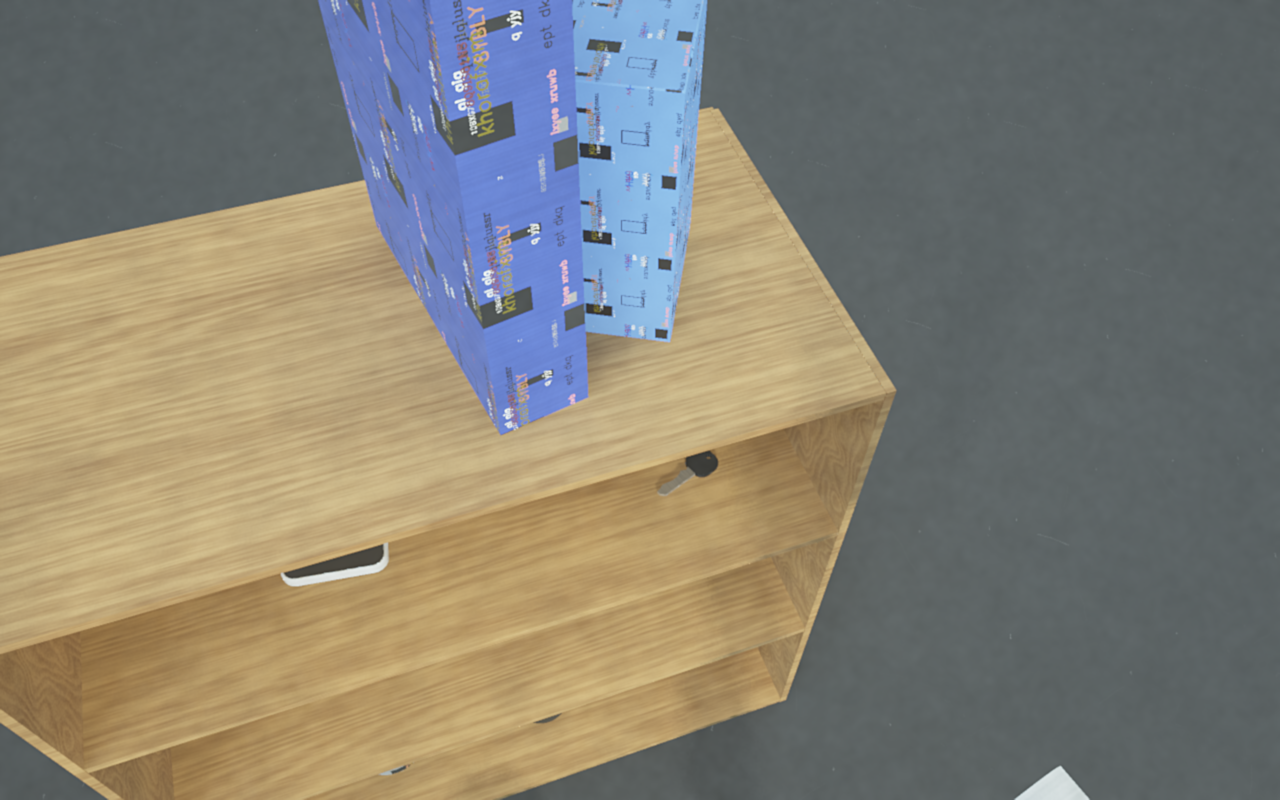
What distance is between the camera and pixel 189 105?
1.479 m

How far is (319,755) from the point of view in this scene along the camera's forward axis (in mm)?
758

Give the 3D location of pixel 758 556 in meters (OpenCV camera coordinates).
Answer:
(0.080, 0.106, 0.688)

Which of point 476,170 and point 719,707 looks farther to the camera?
point 719,707

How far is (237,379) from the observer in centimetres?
57.3

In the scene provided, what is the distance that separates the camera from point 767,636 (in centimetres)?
82.1

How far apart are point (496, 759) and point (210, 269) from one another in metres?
0.516

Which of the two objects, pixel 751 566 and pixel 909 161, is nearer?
pixel 751 566

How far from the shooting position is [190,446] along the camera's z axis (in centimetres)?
54.5

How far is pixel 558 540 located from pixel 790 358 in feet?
0.702

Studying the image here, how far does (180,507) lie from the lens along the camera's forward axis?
52.2 centimetres

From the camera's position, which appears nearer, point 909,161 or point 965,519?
point 965,519

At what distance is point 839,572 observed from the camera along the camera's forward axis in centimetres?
104.0

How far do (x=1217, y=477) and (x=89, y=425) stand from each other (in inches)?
43.15

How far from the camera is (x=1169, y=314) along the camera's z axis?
1.262 meters

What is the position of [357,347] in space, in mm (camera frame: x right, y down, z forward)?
(-164, -30, 588)

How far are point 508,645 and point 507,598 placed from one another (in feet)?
0.533
